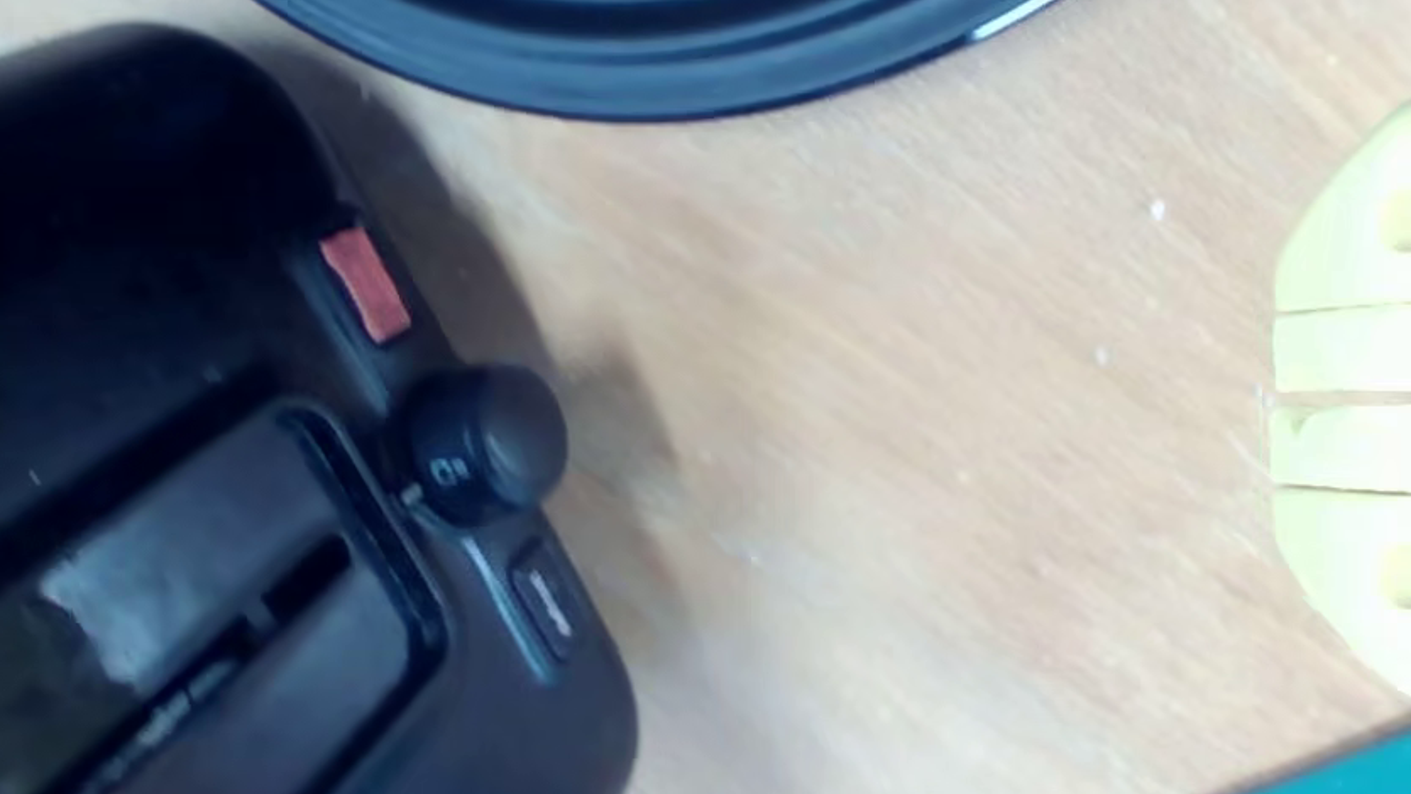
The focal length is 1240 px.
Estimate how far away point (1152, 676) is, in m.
0.304
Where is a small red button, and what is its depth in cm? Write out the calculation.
Position in the image: (367, 286)
Opposite edges: (337, 232), (398, 336)
Apparent span = √((398 - 337)² + (336 - 232)²) = 121 px
True span ≈ 2.7 cm
Distance from the camera = focal length × true span / apparent span = 1240 × 2.7 / 121 = 27.7 cm
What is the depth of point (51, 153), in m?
0.244
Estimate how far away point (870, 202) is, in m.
0.281
